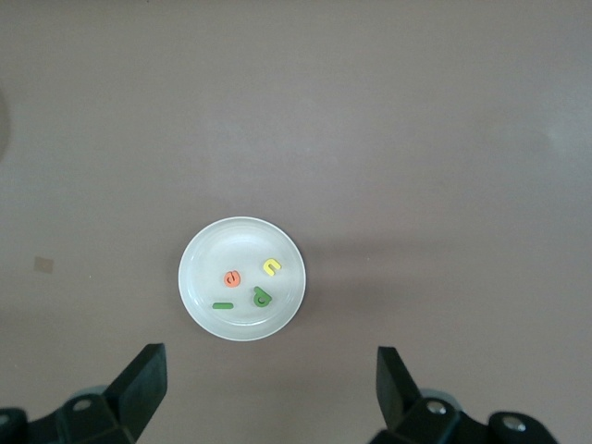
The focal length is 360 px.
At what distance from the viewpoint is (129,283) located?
58.1 cm

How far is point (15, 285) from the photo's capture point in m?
0.58

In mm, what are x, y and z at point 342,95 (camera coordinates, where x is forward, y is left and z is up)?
(557, -69, 199)

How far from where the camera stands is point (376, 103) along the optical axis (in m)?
0.56

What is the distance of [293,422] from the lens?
606 mm

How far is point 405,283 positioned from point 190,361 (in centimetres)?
38.0

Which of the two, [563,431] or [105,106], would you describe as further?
[563,431]

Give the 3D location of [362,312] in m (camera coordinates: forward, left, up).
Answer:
(0.590, -0.105, -0.146)

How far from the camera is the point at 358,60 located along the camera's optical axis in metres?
0.55

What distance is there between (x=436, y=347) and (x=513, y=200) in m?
0.27

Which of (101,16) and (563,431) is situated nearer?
(101,16)

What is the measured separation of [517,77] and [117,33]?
0.63 metres

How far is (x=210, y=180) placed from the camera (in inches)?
22.33

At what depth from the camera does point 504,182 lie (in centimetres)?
57.2

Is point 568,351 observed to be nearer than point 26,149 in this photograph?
No

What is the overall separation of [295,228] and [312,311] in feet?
0.46

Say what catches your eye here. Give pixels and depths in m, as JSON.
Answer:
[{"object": "beige plate", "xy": [205, 264], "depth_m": 0.575}]

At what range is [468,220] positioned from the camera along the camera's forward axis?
577 mm
